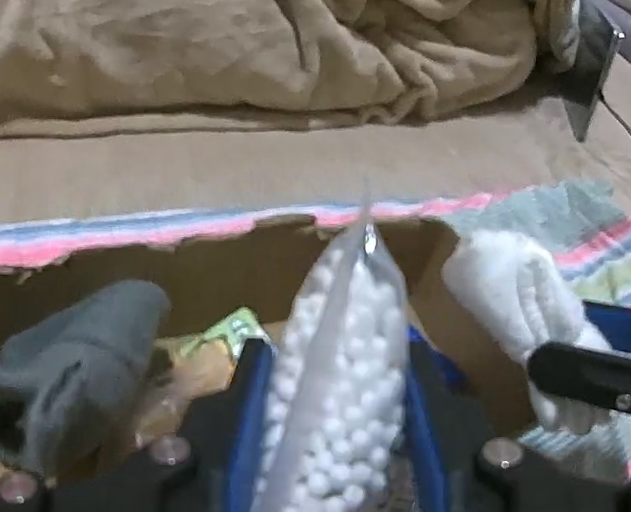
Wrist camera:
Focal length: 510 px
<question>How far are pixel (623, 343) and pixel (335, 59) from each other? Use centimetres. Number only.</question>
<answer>35.6</answer>
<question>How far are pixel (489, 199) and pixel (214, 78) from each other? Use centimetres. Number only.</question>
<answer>25.5</answer>
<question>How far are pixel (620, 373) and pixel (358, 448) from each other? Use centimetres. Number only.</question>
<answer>9.6</answer>
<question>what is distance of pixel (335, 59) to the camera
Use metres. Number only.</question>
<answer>0.439</answer>
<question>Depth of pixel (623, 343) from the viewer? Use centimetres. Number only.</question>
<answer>17.5</answer>
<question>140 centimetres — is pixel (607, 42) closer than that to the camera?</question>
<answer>yes</answer>
